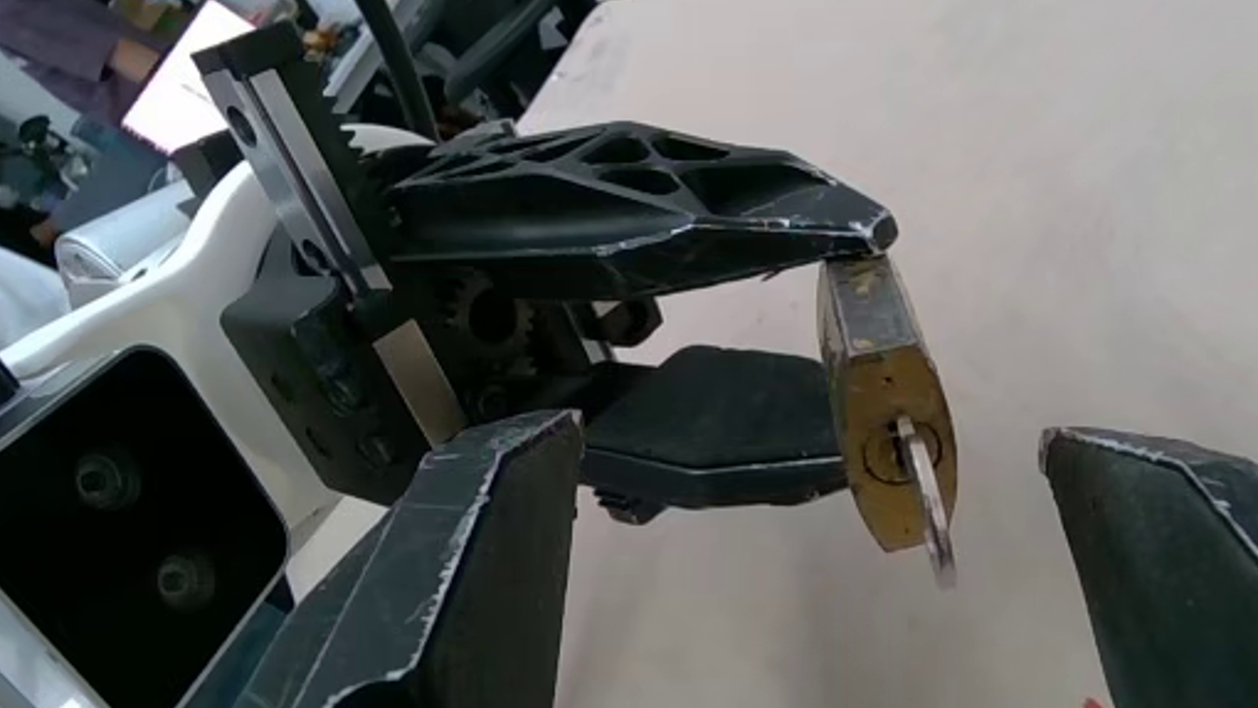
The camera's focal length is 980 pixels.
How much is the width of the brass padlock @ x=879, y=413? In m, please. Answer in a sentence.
To grasp the brass padlock @ x=879, y=413, the gripper must open about 0.011 meters.
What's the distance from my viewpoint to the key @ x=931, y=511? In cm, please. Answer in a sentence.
In camera coordinates, the key @ x=931, y=511 has a depth of 9.0 centimeters.
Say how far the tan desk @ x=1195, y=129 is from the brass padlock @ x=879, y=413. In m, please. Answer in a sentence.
distance from the tan desk @ x=1195, y=129 to the brass padlock @ x=879, y=413 is roughly 0.183 meters
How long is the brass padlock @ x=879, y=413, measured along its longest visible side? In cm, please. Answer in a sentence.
The estimate for the length of the brass padlock @ x=879, y=413 is 3.1 centimeters.
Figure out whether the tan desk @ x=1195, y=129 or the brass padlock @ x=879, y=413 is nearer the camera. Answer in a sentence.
Comparing how far the brass padlock @ x=879, y=413 and the tan desk @ x=1195, y=129 are from the camera, the nearer is the brass padlock.
